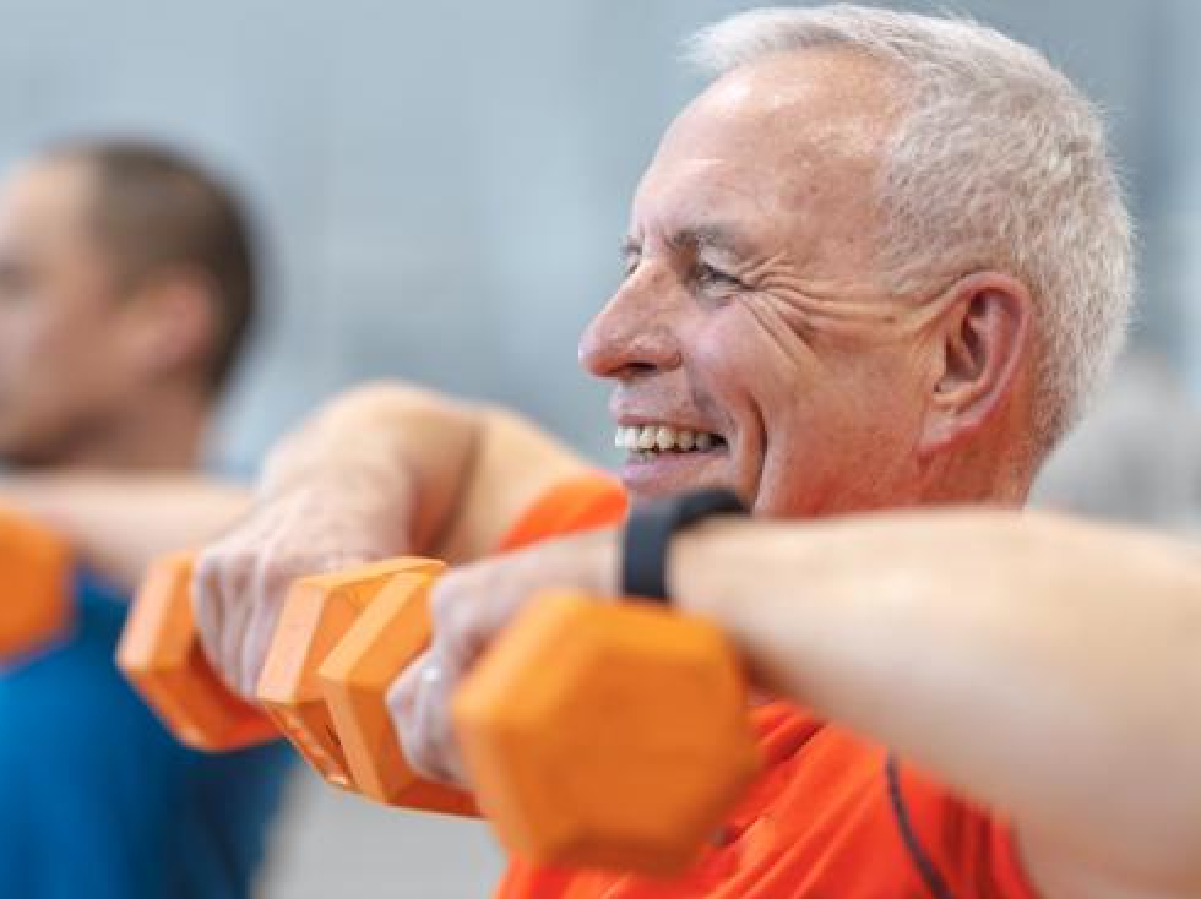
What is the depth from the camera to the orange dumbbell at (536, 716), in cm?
142.0
